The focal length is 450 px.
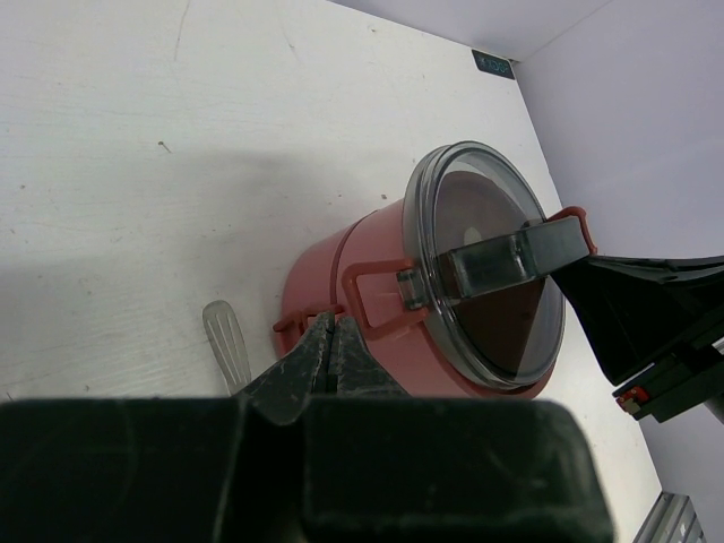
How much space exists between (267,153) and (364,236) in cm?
13.5

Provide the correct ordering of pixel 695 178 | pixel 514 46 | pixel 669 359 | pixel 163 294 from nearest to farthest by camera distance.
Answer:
1. pixel 669 359
2. pixel 163 294
3. pixel 695 178
4. pixel 514 46

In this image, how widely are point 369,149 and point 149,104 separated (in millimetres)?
205

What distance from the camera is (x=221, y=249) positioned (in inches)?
12.32

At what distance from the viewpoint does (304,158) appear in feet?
1.257

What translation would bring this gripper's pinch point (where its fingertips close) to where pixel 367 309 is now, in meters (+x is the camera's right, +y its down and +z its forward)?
(0.013, 0.002, 0.100)

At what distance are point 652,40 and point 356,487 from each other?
31.23 inches

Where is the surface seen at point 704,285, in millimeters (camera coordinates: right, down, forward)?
(152, 4, 190)

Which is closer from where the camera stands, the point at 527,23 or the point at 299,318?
the point at 299,318

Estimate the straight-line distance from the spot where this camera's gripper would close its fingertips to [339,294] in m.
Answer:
0.123

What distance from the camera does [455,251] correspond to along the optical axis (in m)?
0.216

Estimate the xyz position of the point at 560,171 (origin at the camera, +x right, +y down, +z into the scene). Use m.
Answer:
(0.340, -0.172, 0.726)

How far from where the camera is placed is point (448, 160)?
0.822 ft

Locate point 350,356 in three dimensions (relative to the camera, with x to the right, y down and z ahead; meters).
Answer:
(-0.001, 0.019, 0.104)

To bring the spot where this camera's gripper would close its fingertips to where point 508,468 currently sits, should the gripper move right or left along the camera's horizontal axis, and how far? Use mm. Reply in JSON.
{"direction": "right", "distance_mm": 16}

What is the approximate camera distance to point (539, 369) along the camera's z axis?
253 mm

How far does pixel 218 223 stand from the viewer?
1.041 ft

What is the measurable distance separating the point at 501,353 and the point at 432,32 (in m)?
0.495

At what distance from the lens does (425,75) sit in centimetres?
53.9

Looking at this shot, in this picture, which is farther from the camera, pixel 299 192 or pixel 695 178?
pixel 695 178

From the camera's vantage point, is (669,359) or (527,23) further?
(527,23)

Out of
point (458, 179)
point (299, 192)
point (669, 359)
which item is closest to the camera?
point (669, 359)

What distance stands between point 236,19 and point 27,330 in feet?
0.966

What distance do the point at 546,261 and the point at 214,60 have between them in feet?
0.962

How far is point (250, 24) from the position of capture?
383 mm

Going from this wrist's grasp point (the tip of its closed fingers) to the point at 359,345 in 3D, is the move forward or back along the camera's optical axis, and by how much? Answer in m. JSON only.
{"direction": "back", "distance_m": 0.037}

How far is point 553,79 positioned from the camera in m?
0.709
